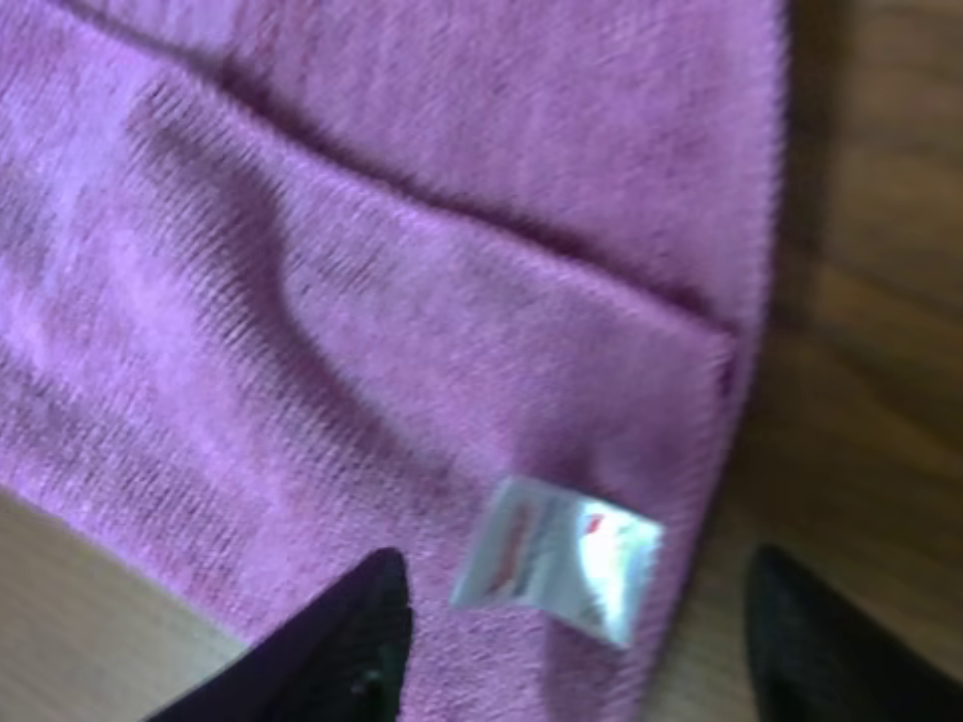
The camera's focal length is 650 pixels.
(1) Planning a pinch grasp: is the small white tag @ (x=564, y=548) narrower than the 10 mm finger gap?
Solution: No
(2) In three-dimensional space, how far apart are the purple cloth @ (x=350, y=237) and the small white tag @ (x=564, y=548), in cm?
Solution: 7.4 cm
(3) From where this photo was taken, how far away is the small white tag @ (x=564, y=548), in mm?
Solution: 115 mm
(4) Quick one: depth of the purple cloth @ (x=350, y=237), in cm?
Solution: 13.1 cm
